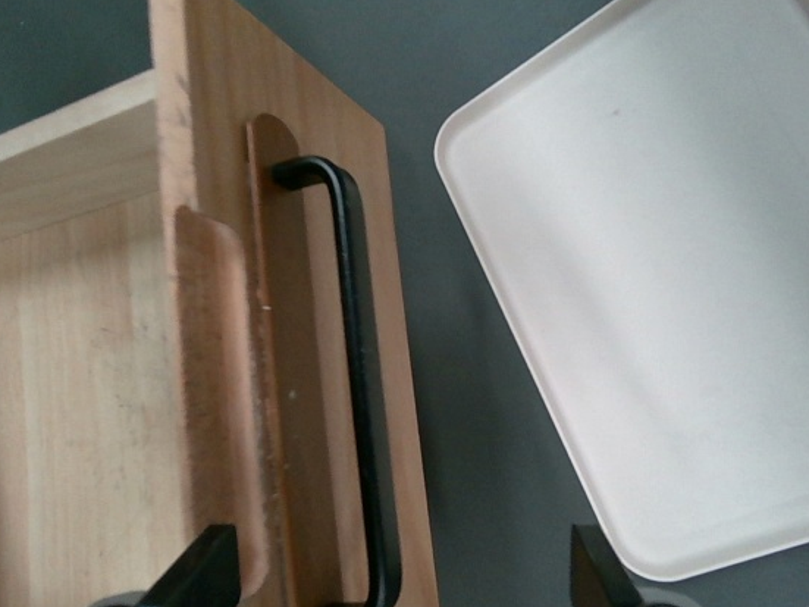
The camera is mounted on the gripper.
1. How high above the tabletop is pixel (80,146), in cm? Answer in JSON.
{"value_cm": 25.6}
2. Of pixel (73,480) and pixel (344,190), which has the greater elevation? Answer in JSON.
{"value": "pixel (344,190)"}
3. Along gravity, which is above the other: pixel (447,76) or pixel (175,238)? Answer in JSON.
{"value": "pixel (175,238)"}
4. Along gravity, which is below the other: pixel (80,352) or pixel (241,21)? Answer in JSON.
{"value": "pixel (80,352)"}
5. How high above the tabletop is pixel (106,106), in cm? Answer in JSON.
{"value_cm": 26.6}
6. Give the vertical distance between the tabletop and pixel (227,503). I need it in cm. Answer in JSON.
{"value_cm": 29.0}
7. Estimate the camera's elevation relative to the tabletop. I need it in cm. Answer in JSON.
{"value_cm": 42.1}
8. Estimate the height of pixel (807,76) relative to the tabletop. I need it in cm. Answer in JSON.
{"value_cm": 0.0}
